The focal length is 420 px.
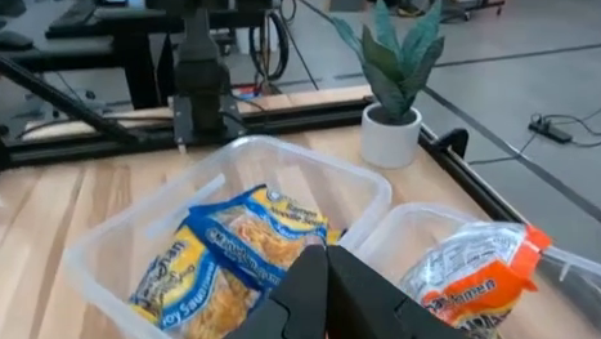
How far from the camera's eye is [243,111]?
84.7cm

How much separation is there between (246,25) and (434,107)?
2161 millimetres

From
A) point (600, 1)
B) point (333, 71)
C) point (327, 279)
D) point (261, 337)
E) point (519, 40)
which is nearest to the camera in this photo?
point (261, 337)

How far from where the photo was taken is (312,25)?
459.4 cm

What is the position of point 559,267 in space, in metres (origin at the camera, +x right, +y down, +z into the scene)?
(0.201, 0.076, 0.327)

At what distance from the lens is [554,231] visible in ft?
6.168

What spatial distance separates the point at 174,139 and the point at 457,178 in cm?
48.3

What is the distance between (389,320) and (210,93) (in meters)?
0.694

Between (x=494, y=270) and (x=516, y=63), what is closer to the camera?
(x=494, y=270)

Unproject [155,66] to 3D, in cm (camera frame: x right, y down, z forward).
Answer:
(-40.8, -28.7, 116.7)

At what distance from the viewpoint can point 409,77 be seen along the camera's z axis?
611mm

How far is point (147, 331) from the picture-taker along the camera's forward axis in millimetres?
266

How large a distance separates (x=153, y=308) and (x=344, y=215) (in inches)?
9.79

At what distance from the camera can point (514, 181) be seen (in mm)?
2219

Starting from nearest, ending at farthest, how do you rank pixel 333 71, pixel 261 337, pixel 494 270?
pixel 261 337 → pixel 494 270 → pixel 333 71

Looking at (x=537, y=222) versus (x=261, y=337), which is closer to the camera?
(x=261, y=337)

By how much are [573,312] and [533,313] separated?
4.3 centimetres

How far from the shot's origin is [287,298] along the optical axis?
0.073 m

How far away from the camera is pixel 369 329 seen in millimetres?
64

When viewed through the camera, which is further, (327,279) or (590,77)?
(590,77)

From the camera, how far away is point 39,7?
160.1 cm

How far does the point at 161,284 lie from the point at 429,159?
0.505 metres

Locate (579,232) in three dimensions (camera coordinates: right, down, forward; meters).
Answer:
(1.241, 0.282, 1.880)
